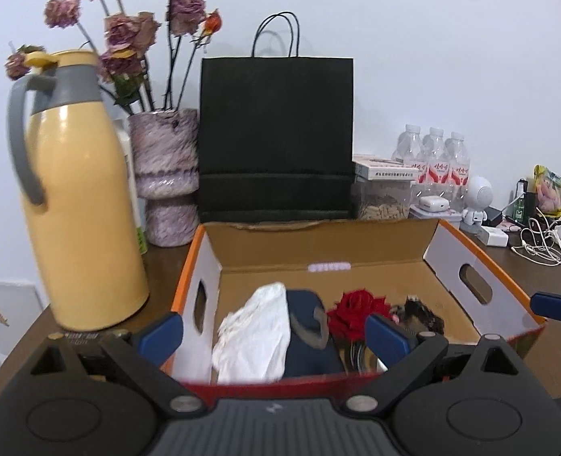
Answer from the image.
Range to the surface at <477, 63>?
Roughly 525 mm.
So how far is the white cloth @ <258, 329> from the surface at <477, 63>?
Roughly 750 mm.
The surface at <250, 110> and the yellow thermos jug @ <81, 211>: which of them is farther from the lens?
The surface at <250, 110>.
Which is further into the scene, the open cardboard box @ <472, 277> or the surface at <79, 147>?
The open cardboard box @ <472, 277>.
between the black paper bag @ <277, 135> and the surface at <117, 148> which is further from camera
The black paper bag @ <277, 135>.
